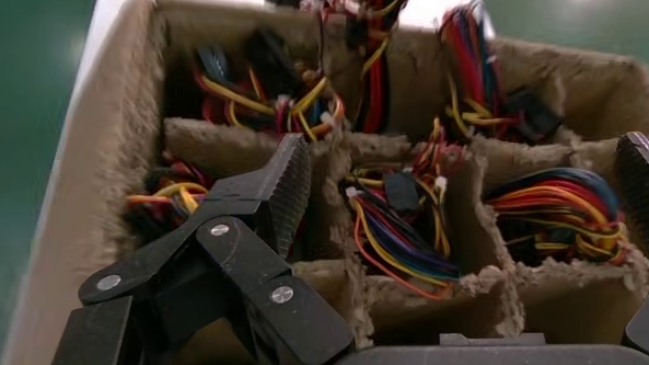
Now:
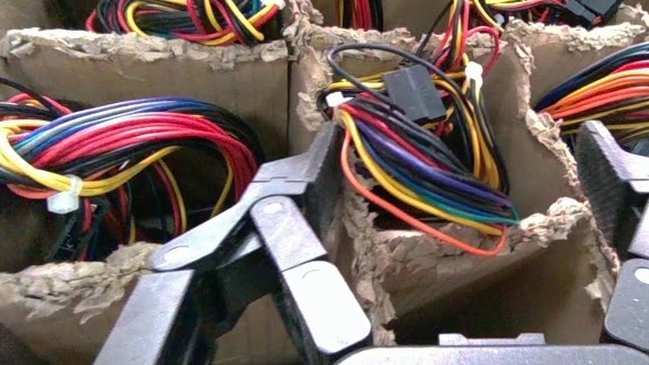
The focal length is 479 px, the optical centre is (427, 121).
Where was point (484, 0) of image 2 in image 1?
[462, 115]
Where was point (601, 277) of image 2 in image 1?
[506, 321]
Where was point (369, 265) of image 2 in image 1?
[362, 299]
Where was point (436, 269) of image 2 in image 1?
[404, 303]
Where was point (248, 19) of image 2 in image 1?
[311, 129]
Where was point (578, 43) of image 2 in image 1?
[520, 157]
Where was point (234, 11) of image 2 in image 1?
[304, 124]
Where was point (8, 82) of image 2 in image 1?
[164, 152]
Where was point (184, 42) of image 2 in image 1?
[266, 135]
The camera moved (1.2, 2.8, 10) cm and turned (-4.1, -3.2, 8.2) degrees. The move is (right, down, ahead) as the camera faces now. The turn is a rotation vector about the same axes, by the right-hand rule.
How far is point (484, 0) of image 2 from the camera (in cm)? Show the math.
Same point in image 1: (462, 115)
Lens distortion: small
With the camera's turn undone = (462, 115) rotated by (4.1, 3.2, -8.2) degrees = (485, 74)
Disparity in y = 74 - 0 = 74 px
Pixels from centre = 74 - 121 = -47 px
Depth = (focal length × move down - pixels from centre × move ahead) / disparity = (479 × 2.8 - (-47) × 10) / 74 = (1341.2 - (-470)) / 74 = 1811.2 / 74 = 24.5 cm
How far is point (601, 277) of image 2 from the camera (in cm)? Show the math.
Same point in image 1: (506, 321)
Lens distortion: small
With the camera's turn undone = (506, 321) rotated by (4.1, 3.2, -8.2) degrees = (556, 269)
Disparity in x = 556 - 601 = -45 px
Pixels from centre = 556 - 427 = 129 px
Depth = (focal length × move right - pixels from centre × move ahead) / disparity = (479 × 1.2 - 129 × 10) / (-45) = (574.8 - 1290) / (-45) = -715.2 / (-45) = 15.9 cm
